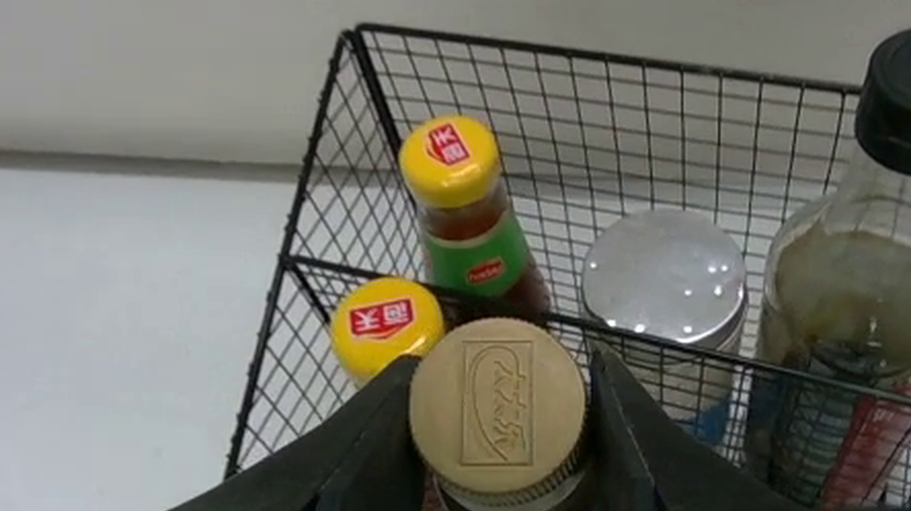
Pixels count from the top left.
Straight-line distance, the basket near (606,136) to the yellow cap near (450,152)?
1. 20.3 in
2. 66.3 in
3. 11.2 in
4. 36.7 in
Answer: 3. 11.2 in
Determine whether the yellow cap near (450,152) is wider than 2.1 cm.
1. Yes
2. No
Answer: 1. Yes
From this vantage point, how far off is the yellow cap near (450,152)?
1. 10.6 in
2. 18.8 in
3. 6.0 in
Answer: 1. 10.6 in
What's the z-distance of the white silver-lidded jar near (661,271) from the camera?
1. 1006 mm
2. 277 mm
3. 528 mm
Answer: 2. 277 mm
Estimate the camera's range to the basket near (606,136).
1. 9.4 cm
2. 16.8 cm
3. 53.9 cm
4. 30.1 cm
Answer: 3. 53.9 cm
